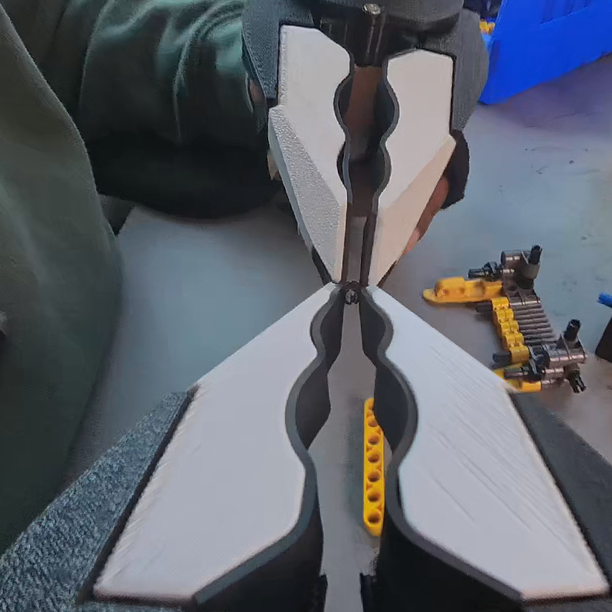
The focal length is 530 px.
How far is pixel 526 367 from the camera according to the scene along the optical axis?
8.38 inches

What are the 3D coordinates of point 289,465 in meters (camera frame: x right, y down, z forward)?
(-0.002, 0.025, 0.079)

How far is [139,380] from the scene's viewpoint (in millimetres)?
251

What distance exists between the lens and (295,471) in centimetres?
7.8

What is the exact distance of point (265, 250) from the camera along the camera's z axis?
30.9 cm

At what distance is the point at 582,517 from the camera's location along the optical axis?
0.220ft

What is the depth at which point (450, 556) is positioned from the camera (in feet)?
0.209

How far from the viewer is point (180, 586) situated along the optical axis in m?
0.064

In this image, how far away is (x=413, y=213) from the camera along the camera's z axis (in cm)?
16.7

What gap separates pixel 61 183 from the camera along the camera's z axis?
27.4 centimetres
